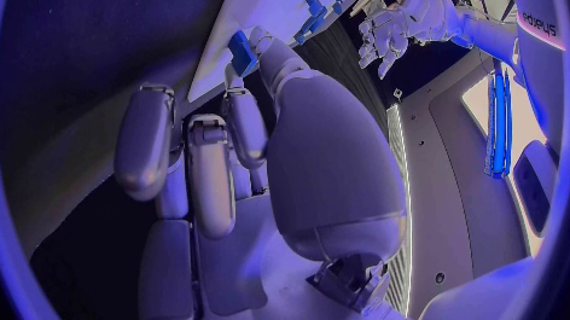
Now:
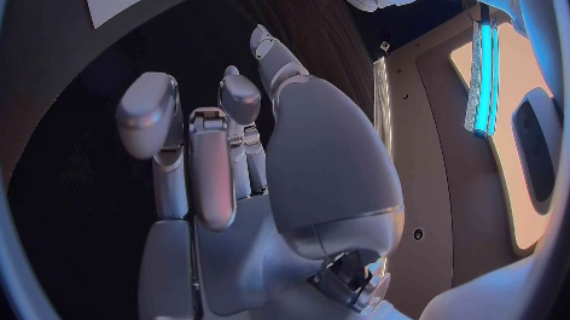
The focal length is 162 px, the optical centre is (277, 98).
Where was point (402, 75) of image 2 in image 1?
[416, 121]
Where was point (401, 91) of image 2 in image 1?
[416, 137]
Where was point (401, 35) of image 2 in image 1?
[413, 81]
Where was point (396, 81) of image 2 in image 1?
[411, 128]
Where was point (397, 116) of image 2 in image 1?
[414, 164]
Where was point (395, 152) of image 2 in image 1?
[413, 197]
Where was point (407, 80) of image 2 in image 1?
[421, 126]
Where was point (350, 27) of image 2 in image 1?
[365, 77]
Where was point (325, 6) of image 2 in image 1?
[343, 59]
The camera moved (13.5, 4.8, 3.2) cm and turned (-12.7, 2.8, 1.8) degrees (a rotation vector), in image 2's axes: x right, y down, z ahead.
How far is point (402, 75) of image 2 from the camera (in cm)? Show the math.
In image 1: (416, 121)
Lens distortion: too large to triangulate
Estimated depth: about 182.8 cm
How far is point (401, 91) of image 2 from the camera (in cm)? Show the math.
In image 1: (416, 137)
Lens distortion: too large to triangulate
Estimated depth: about 168.9 cm
